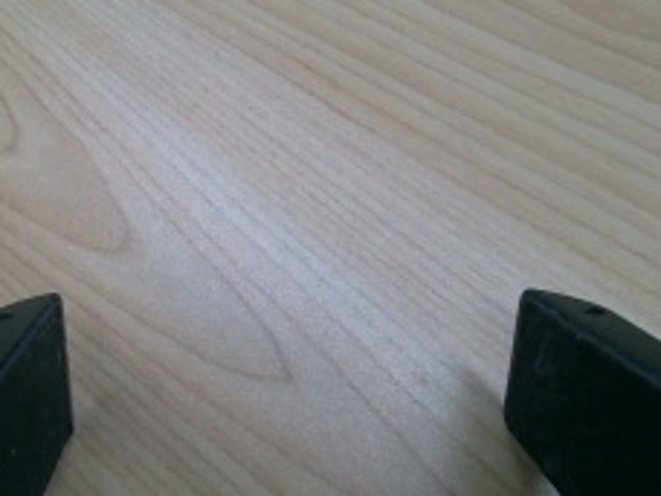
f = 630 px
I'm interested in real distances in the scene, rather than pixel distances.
Query: Any idea how far the point at (285, 114) is from the point at (62, 73)?
Result: 5.2 cm
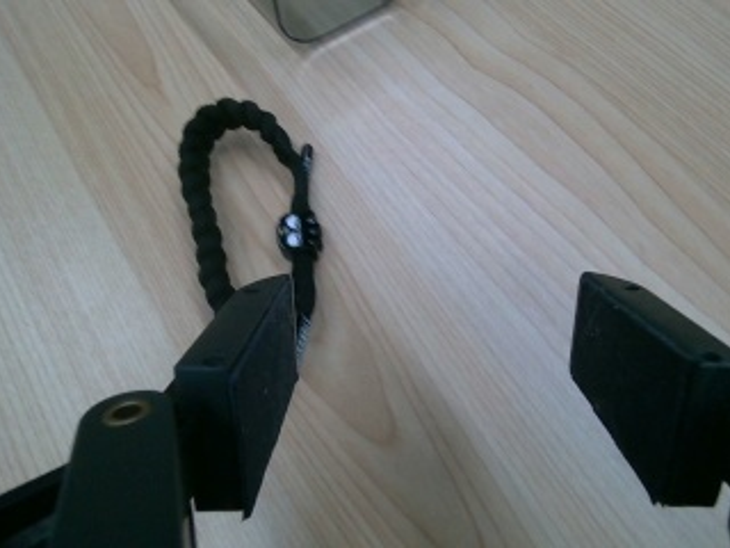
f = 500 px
Query: Any idea how far the point at (578, 129) is from the point at (683, 293)?
Result: 7.0 cm
